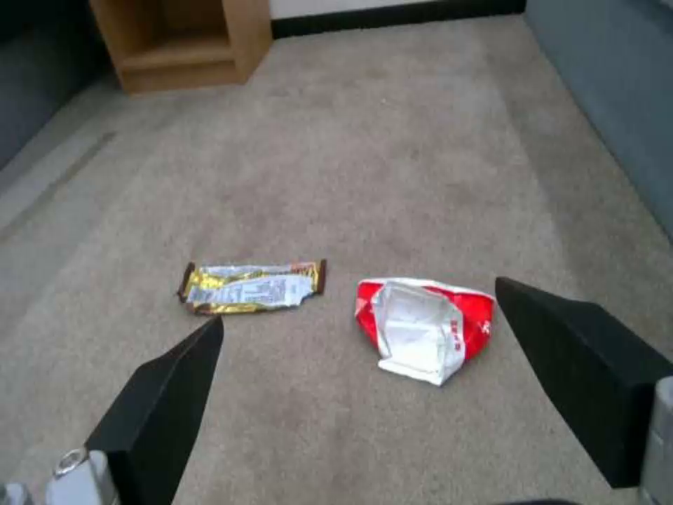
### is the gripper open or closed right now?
It's open

### When you look at this picture and think about how far things are from the camera, which would you say is nearer, the wrapper at pixel <421, 330> or point <545, 359>?
Point <545, 359>.

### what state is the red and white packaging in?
It's crumpled up on the carpet.

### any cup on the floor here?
No, no cup

